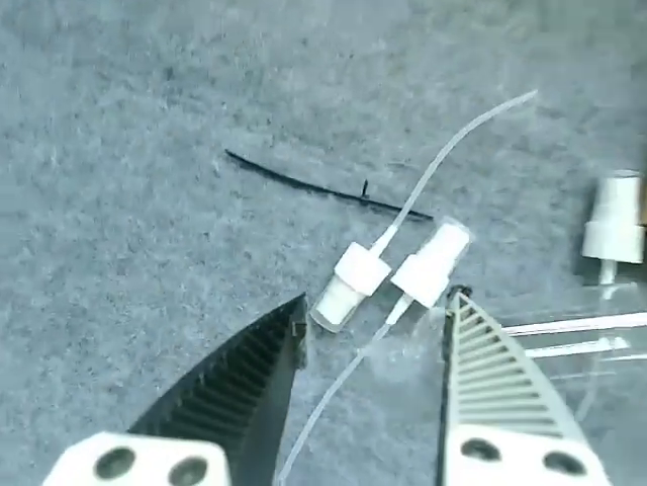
The actual distance between pixel x=579, y=118 and pixel x=443, y=81 is close to 68 mm.
From the look of it, pixel x=425, y=41 is 230 mm from the camera.
The distance from pixel x=269, y=306 to pixel x=425, y=41 is 156 mm.
Seen from the camera, pixel x=579, y=118 lies at a depth of 221 mm.
Straight-line distance, pixel x=40, y=142 to pixel x=71, y=92: 32 mm.
From where the picture was taken, pixel x=408, y=213 is about 227 mm away.
